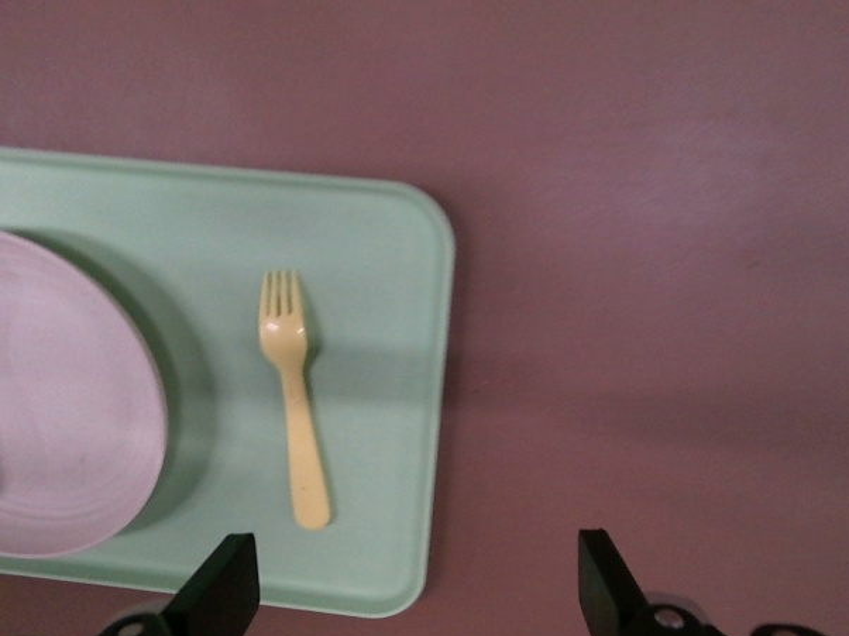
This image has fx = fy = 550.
Align with the plate seen at (x=82, y=405): left or right?
Answer:
Left.
Say the move that gets the fingers lined up with the tray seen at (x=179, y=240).
Answer:
Left: 0.139 m; up: 0.099 m.
How far ahead along the tool axis is the tray from the TCP?
Answer:
0.148 m.
Can you see if the fork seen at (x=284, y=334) is left of the fingertips? Return a boolean.
Answer:
True
What's the remaining forward stroke to the fork?
Answer:
0.148 m.
